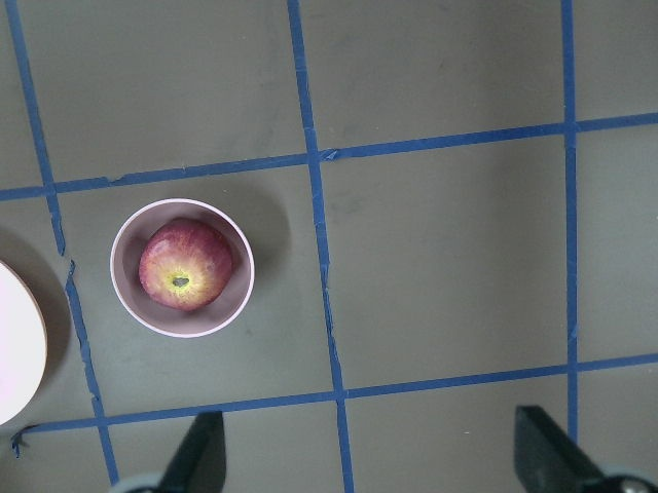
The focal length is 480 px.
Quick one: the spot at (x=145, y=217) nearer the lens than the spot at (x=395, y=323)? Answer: Yep
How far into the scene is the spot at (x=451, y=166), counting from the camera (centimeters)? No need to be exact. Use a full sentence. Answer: The spot at (x=451, y=166) is at a depth of 43 centimetres.
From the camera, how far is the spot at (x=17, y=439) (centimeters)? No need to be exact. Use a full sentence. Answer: The spot at (x=17, y=439) has a depth from the camera of 48 centimetres.
